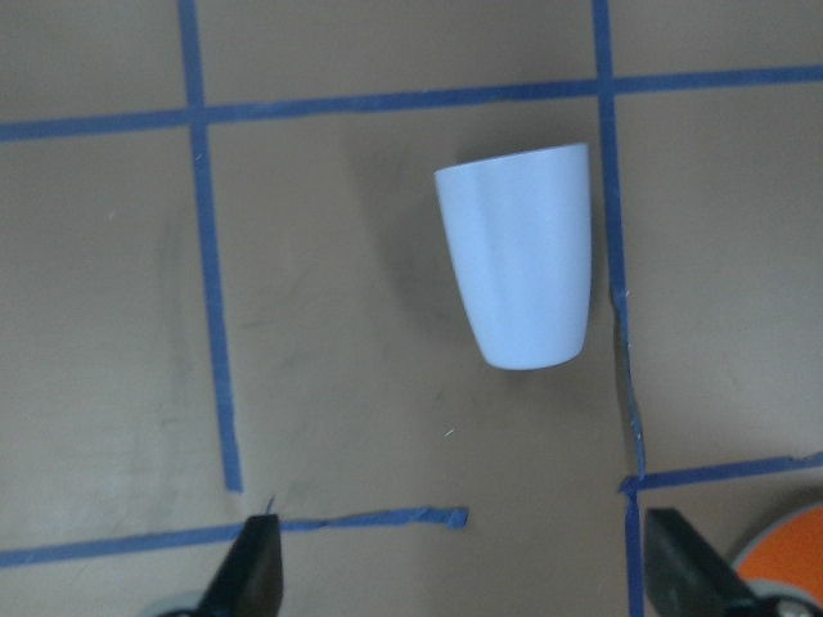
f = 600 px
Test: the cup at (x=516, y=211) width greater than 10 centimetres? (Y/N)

N

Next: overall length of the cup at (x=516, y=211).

A ruler laid along the cup at (x=516, y=211) would read about 10.6 centimetres.

